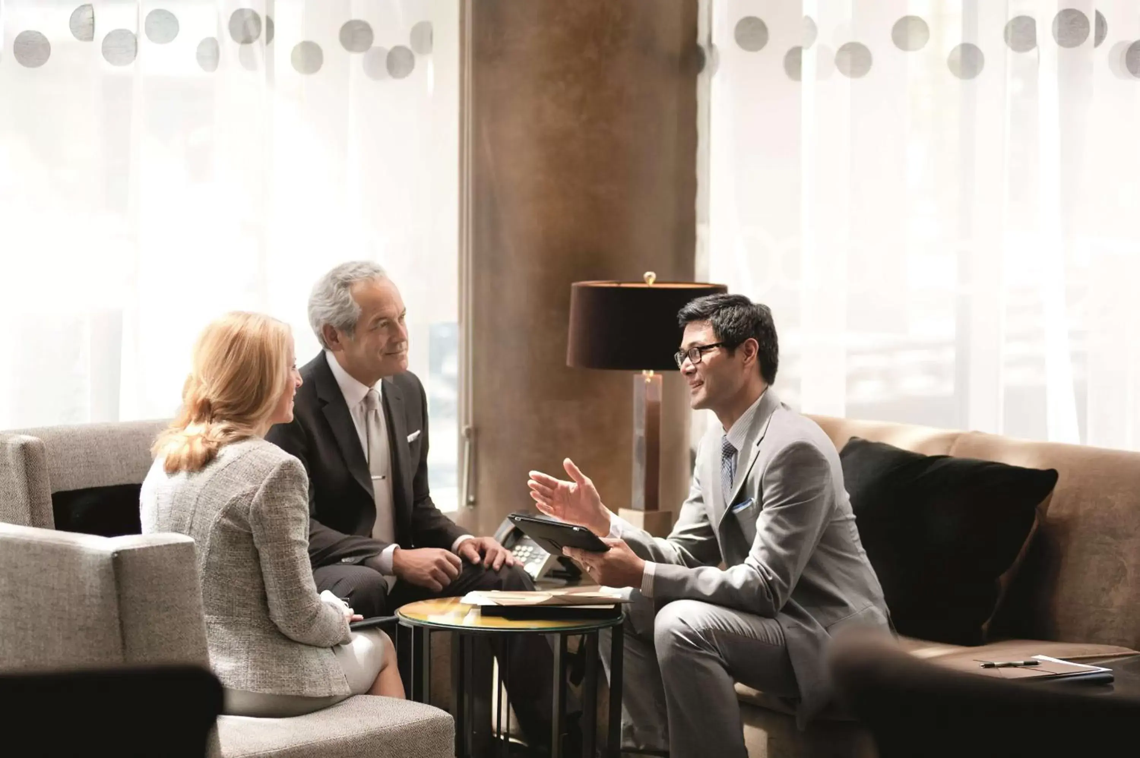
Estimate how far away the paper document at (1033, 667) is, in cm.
546.5
